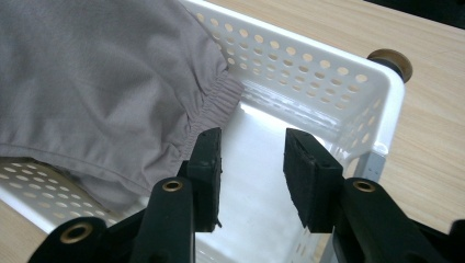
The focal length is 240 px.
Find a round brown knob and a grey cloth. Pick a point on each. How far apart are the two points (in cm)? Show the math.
Round brown knob: at (390, 59), depth ≈ 27.7 cm
Grey cloth: at (99, 82), depth ≈ 19.7 cm
Offset in the image plane ≈ 29.9 cm
Depth offset = 27.7 - 19.7 = 8.0 cm
Distance = √(offset in the image plane² + depth offset²) = √(29.9² + 8.0²) = 31.0 cm
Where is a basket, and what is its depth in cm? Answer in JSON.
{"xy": [329, 70], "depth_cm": 19.8}
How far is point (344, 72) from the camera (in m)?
0.192
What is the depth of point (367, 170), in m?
0.151
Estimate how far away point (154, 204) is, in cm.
6.3
